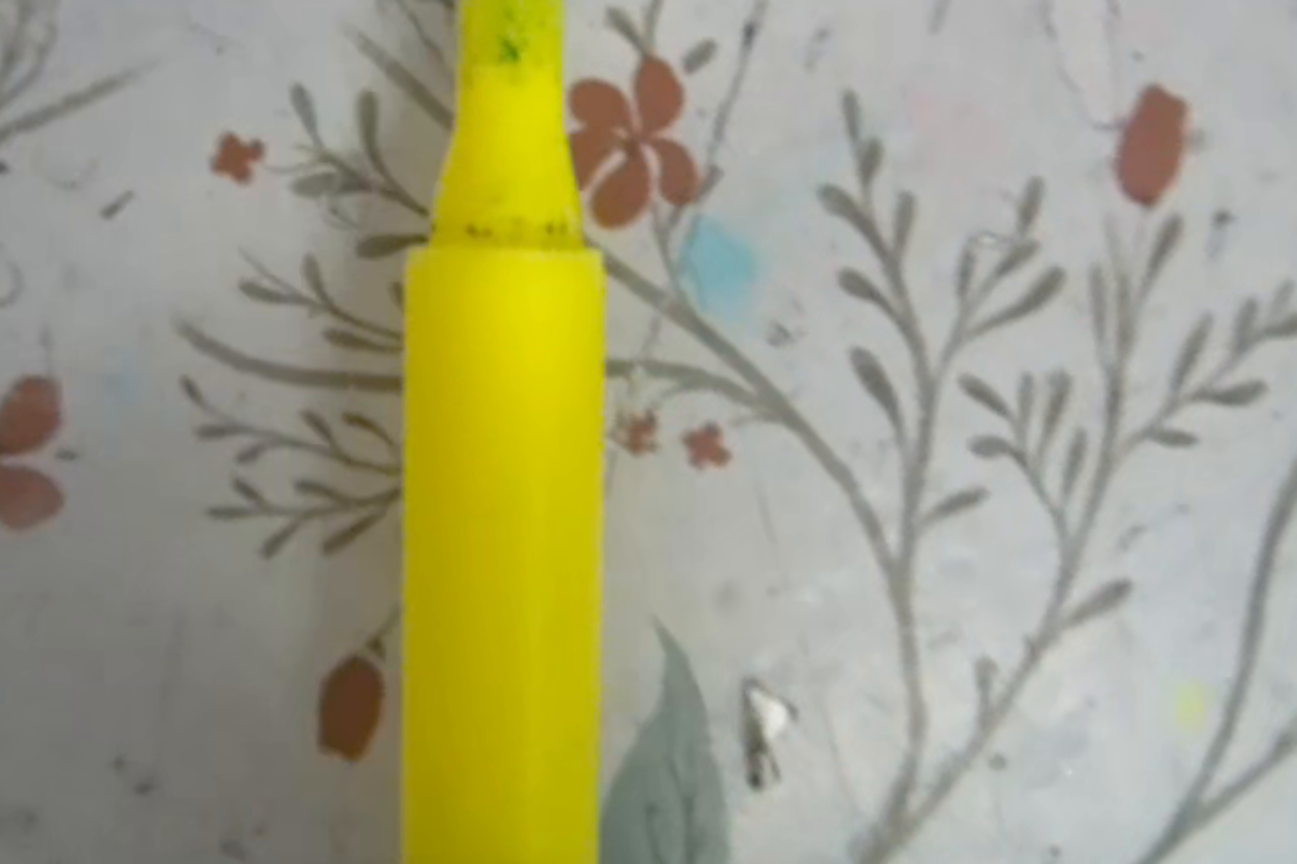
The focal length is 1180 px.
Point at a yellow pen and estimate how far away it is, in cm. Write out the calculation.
Position in the image: (499, 350)
Edges: (402, 627), (598, 630)
Apparent span = √((598 - 402)² + (630 - 627)²) = 196 px
Real span ≈ 1.4 cm
Depth = focal length · real span / apparent span = 1180 · 1.4 / 196 = 8.4 cm
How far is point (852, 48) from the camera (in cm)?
10.1
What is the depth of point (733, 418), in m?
0.102
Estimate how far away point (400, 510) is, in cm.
10.0
